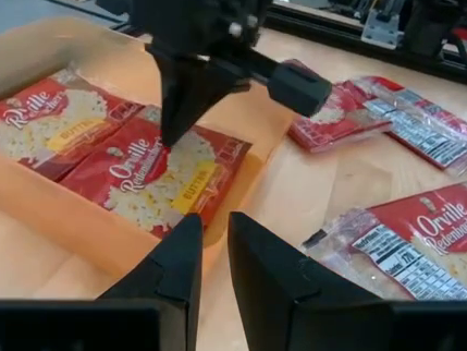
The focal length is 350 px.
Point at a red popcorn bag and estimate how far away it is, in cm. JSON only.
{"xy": [151, 183], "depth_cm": 25.7}
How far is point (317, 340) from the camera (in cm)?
5.1
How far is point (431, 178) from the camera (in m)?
0.326
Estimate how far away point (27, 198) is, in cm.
20.7
